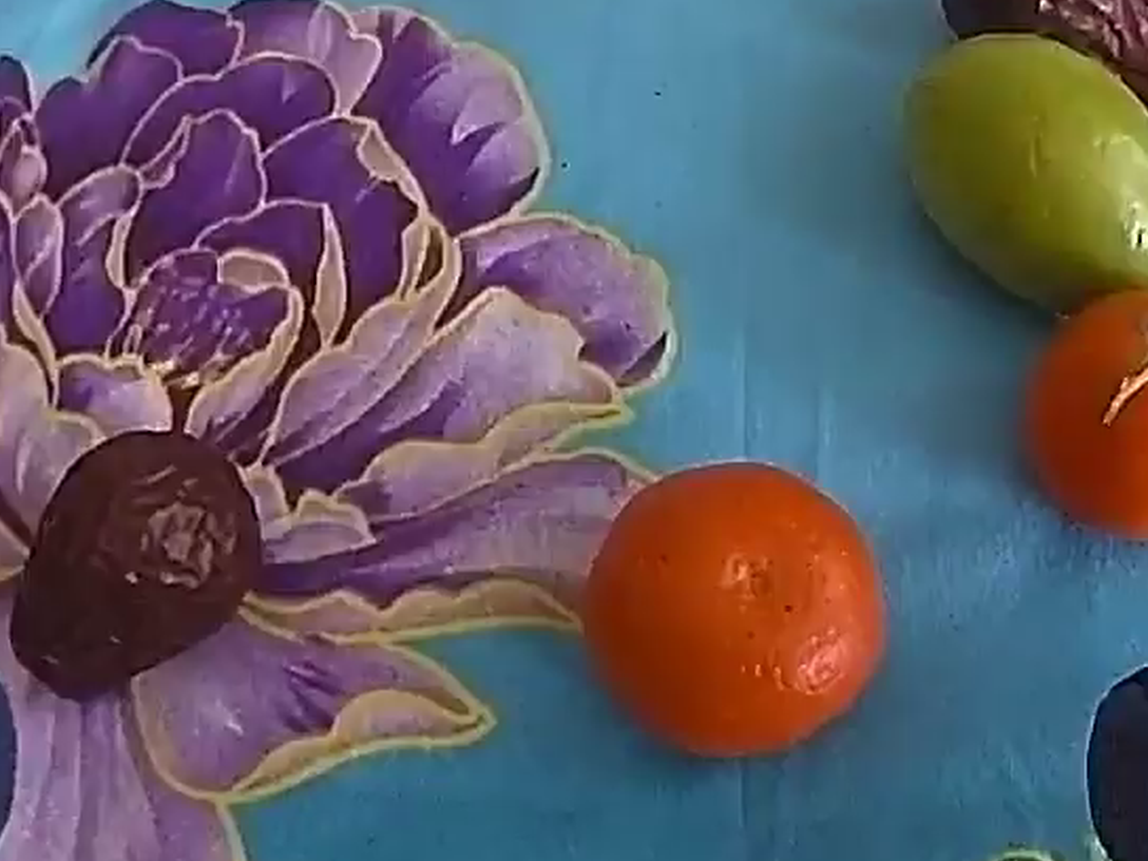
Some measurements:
Q1. Would shifting the orange at (735, 594) to the left, in the camera's view, reduce its clearance from the green fruit at (1041, 165)?
A1. No.

Q2. If the screen darkens row by row starting at the top, which of the green fruit at (1041, 165) or the orange at (735, 594) goes dark first?
A2. The green fruit.

Q3. To get rid of the green fruit at (1041, 165) with a single half-width crop, which side should I cut away, left or right?
A3. Right.

